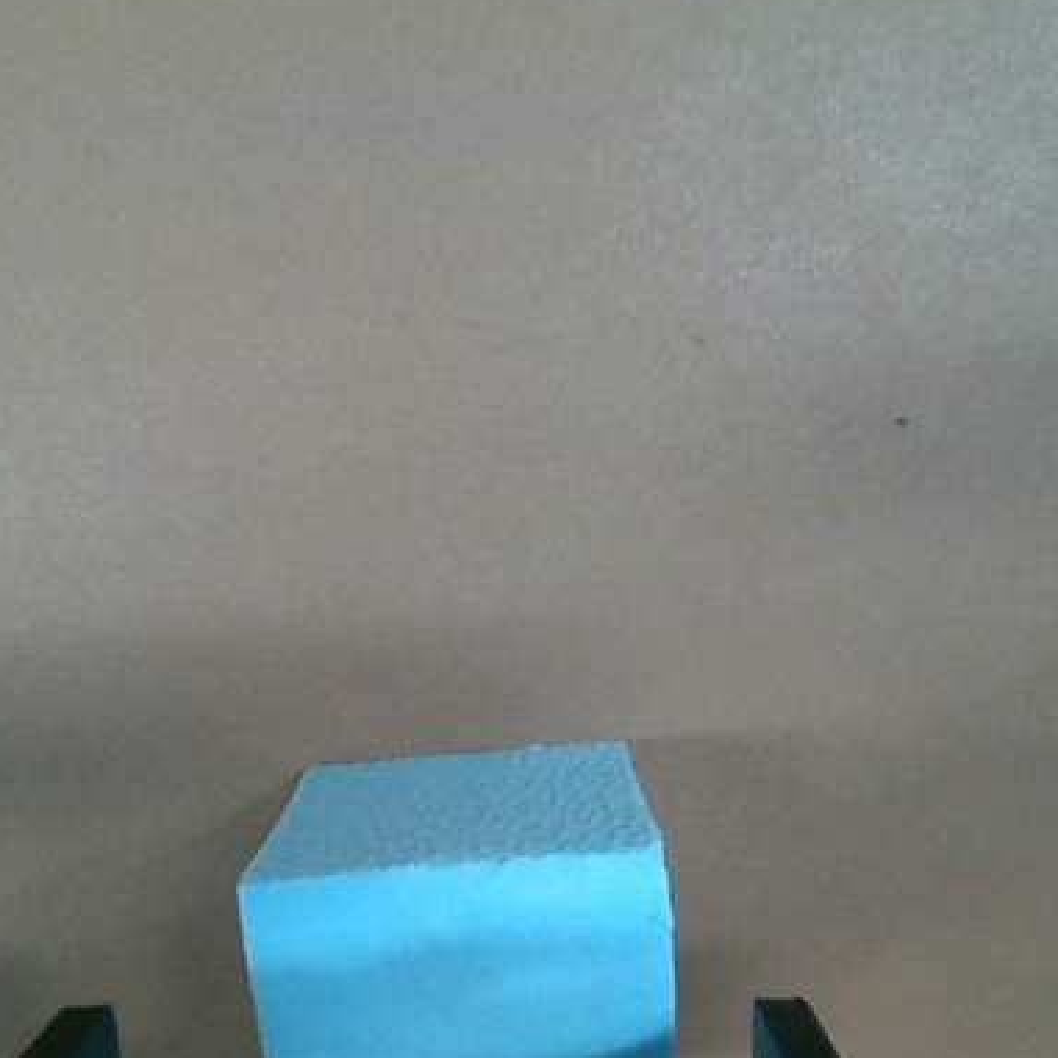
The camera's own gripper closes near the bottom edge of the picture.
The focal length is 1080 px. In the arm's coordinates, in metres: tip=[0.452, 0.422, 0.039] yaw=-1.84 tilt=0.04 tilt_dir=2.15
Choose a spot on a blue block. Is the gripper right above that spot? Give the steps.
Blue block: at (467, 1028)
Going straight down, the gripper lands at: (438, 1023)
Offset right in the picture ≈ 0.006 m
Offset up in the picture ≈ 0.012 m
Picture right, in the arm's axes = (cos(yaw), sin(yaw)) = (cos(-1.84), sin(-1.84)) = (-0.266, -0.964)
Picture up, in the arm's axes = (-sin(yaw), cos(yaw)) = (0.964, -0.266)
Move = offset right * picture right + offset up * picture up = 0.006 * (-0.266, -0.964) + 0.012 * (0.964, -0.266) = (0.010, -0.009) m
New position = tip + move = (0.452, 0.422) + (0.010, -0.009) = (0.462, 0.413) m
Distance to move = sqrt(0.010^2 + (-0.009)^2) = 0.013 m
Lined up (within 0.02 m)? 0.013 < 0.02, so yes
